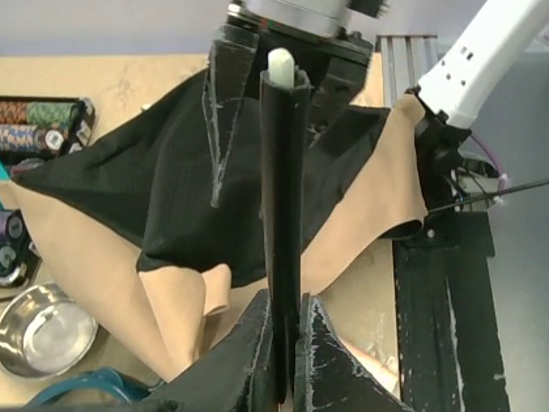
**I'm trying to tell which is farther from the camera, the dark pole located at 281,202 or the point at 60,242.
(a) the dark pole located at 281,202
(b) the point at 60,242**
b

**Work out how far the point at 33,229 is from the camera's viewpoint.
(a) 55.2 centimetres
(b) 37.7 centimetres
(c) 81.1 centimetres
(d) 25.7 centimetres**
a

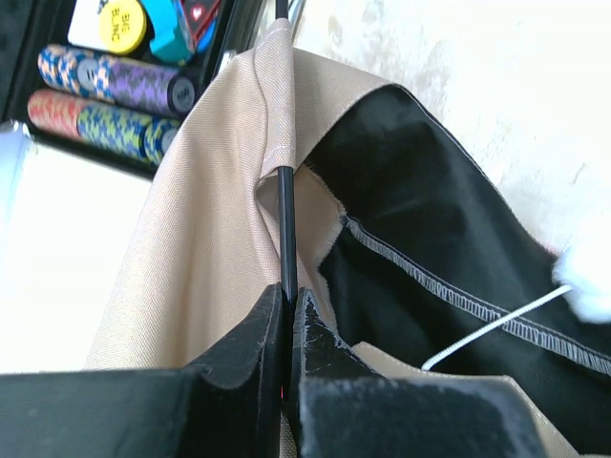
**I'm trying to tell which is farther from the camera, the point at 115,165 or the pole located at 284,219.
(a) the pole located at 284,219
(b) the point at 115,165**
b

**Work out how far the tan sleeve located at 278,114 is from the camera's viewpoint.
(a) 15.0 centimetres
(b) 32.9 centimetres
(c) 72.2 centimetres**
a

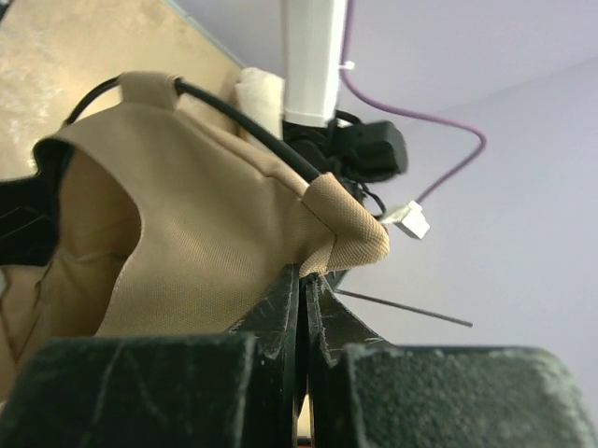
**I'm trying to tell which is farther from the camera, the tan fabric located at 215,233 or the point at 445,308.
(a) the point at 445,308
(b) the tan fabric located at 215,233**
a

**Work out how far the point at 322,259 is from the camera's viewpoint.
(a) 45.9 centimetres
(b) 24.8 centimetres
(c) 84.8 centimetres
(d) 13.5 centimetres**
d

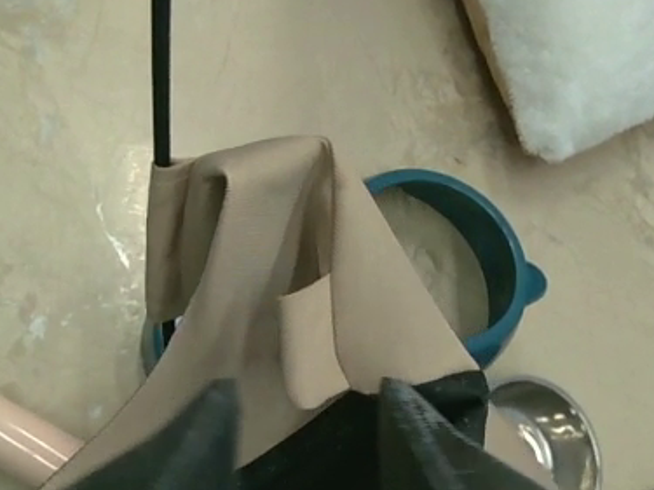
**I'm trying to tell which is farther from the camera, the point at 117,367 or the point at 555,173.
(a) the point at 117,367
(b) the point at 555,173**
b

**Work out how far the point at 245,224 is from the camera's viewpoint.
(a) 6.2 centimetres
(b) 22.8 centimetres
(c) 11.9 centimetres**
b

